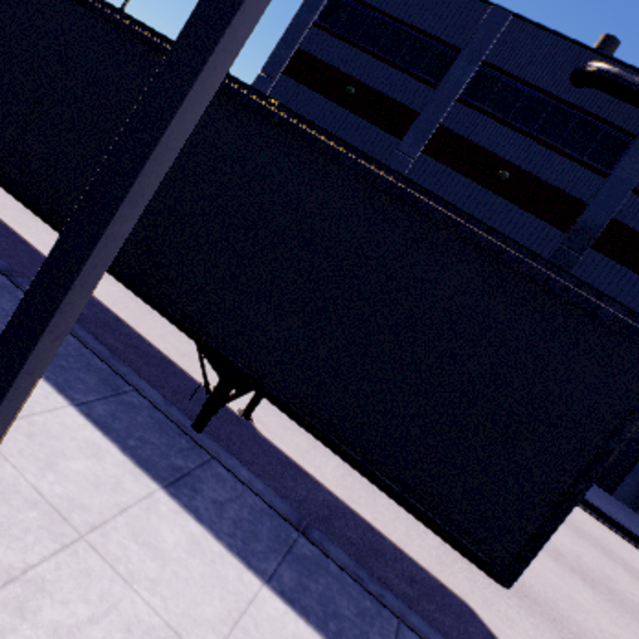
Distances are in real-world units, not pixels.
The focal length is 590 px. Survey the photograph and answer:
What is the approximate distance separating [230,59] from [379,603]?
5.82m

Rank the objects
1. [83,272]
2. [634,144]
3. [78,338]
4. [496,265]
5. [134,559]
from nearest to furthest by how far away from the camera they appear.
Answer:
[83,272] → [134,559] → [496,265] → [78,338] → [634,144]

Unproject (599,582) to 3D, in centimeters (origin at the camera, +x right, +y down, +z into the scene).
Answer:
(571, 540, 1382)

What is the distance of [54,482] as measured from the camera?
15.3 feet

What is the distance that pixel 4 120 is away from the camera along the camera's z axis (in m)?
7.36

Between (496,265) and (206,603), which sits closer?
(206,603)

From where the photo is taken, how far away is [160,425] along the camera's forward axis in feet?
21.9

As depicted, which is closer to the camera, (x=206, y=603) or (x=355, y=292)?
(x=206, y=603)

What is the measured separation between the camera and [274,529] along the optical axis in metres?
6.33

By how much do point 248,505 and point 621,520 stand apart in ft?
62.3

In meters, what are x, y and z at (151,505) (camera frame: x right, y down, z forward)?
(-1.53, 1.64, 5.27)

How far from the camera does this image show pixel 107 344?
8.32 m

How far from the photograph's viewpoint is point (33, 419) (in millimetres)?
5192

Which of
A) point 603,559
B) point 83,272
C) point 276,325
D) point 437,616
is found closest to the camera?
point 83,272

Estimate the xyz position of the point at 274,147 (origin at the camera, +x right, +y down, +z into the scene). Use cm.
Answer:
(-54, -199, 657)

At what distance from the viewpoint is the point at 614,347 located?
19.5 ft

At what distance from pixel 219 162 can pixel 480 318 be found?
336 cm

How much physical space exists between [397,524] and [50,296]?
811 cm

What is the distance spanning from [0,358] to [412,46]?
28420mm

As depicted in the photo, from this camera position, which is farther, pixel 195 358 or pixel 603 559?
pixel 603 559

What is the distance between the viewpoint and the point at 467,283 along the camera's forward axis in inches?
244

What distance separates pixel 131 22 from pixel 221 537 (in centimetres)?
614

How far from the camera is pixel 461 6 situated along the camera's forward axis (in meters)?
26.4
